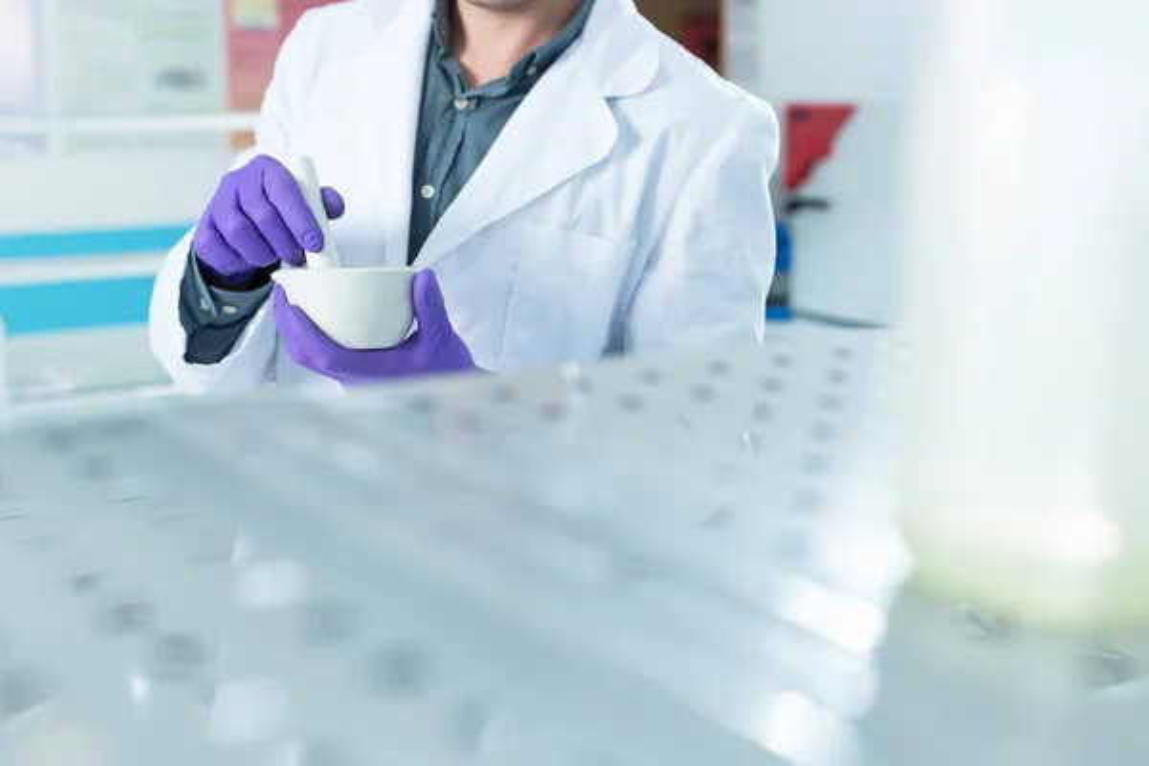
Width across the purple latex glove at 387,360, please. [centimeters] 9.8
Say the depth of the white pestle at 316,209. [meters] 1.682
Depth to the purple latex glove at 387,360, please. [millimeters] 1712
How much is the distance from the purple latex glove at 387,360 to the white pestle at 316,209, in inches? 5.7
